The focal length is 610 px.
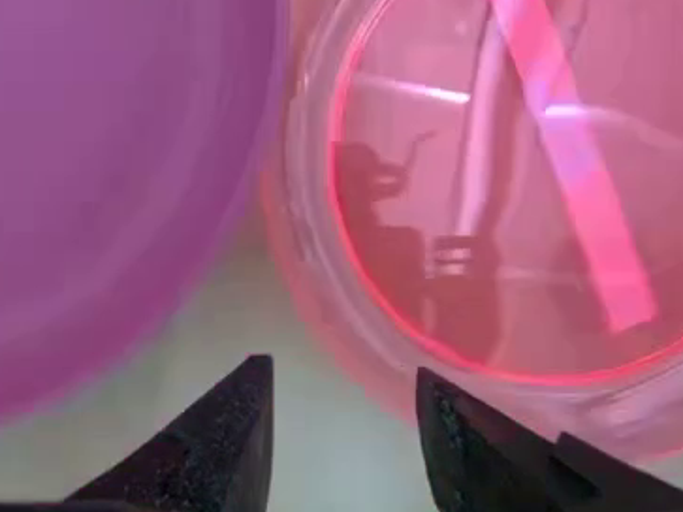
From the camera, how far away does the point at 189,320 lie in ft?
0.509

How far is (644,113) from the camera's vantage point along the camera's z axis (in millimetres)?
159

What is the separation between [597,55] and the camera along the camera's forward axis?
15.7 cm

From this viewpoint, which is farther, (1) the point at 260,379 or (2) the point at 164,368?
(2) the point at 164,368

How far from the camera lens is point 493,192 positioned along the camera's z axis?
15.8cm

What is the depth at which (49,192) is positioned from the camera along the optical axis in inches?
5.83

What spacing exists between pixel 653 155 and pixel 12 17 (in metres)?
0.162

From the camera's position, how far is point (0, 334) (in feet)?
0.486

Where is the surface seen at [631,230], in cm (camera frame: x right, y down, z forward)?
(7.2, -0.6, 16.1)

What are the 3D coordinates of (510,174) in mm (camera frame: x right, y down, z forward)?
(42, -20, 158)

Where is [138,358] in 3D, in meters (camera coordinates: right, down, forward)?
(-0.053, 0.027, 0.154)

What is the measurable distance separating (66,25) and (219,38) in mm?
38

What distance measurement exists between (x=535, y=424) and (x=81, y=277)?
0.123 meters

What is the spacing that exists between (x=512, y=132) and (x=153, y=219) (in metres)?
0.091

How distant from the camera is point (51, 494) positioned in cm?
15.6

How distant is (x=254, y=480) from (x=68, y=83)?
113mm

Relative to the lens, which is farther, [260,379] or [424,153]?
[424,153]

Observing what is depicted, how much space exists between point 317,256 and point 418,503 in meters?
0.072

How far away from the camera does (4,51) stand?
144 mm

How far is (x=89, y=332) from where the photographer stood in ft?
0.464
